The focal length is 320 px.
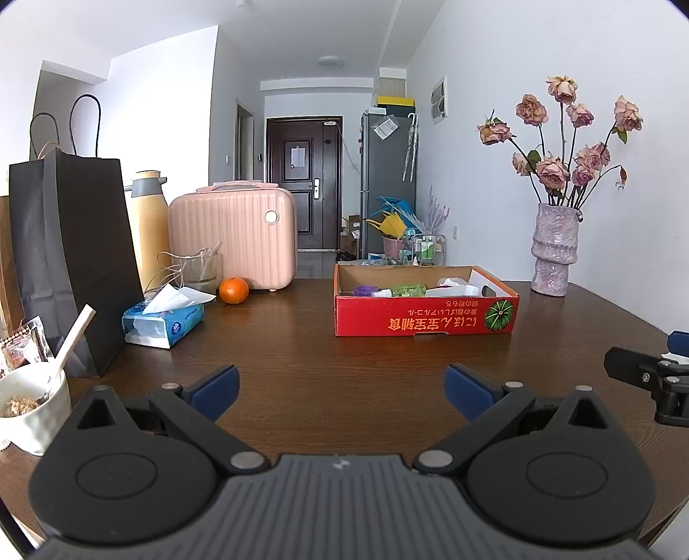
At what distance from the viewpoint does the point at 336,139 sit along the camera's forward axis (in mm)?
4600

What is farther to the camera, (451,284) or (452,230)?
(452,230)

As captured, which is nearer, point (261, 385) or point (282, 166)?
point (261, 385)

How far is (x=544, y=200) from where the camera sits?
3.507 feet

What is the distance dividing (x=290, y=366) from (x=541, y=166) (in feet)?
2.059

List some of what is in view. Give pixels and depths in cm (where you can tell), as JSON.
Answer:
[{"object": "tissue pack", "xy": [164, 321], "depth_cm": 44.6}, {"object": "red cardboard box", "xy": [426, 315], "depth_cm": 51.5}, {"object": "bowl", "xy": [30, 409]}, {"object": "black paper bag", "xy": [73, 259], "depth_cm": 32.3}, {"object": "yellow thermos", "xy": [149, 224], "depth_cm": 67.4}, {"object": "dark wooden table", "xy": [302, 371], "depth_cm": 42.8}]

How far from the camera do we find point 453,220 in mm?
2125

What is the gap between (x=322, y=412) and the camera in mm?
345

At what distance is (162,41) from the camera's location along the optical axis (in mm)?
2162

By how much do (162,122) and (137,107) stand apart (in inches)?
15.72

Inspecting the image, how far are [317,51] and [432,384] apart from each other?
3.998 metres

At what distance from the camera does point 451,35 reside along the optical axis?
174.2 centimetres

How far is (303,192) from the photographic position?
15.884 feet

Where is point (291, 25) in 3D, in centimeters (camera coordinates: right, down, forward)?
(-50.8, -258.1, 236.6)

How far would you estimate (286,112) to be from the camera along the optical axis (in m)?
4.424

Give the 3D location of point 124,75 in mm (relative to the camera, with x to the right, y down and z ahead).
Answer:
(-2305, -2231, 2243)

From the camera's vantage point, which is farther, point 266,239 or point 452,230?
point 452,230

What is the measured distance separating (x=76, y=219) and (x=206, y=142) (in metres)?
2.673
